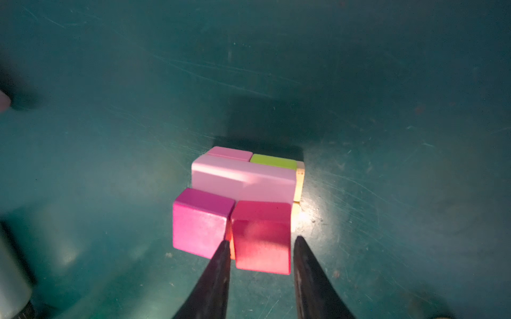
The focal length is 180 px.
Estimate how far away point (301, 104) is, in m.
0.126
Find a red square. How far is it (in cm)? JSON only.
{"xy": [260, 237], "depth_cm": 8.9}
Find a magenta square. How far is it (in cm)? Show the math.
Location: (200, 221)
Edge pixels: (172, 214), (225, 230)
Apparent size = sqrt((225 - 172)^2 + (230 - 214)^2) = 55 px
Real size: about 3.0 cm
Distance from the camera = focal length * real size / apparent size = 180 * 3.0 / 55 = 9.8 cm
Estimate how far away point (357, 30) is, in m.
0.109
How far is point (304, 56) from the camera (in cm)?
11.8
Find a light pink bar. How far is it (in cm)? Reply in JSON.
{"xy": [243, 179], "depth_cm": 9.8}
